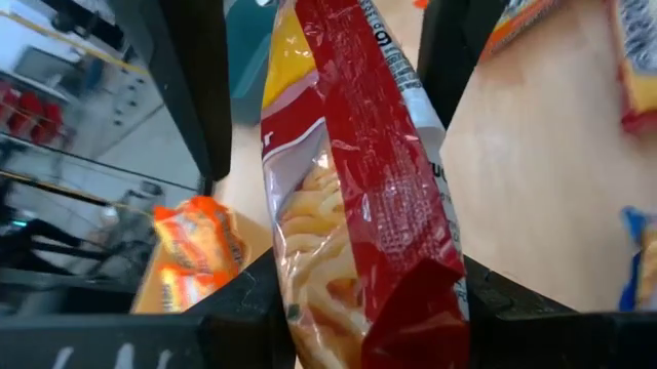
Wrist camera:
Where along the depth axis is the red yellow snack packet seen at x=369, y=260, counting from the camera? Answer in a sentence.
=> It's about 59 mm away.
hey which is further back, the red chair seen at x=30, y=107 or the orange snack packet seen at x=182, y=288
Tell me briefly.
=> The red chair, I'd say.
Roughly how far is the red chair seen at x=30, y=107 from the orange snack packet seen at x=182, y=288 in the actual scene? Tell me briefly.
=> Somewhere around 5329 mm.
